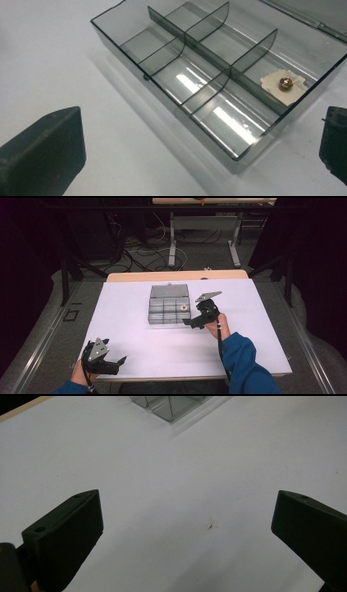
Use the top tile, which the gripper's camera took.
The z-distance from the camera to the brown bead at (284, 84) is 208 mm.
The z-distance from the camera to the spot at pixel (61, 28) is 304 mm.
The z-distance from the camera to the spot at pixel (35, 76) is 265 mm.
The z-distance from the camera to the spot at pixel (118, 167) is 194 mm.
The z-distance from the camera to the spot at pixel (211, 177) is 179 mm.
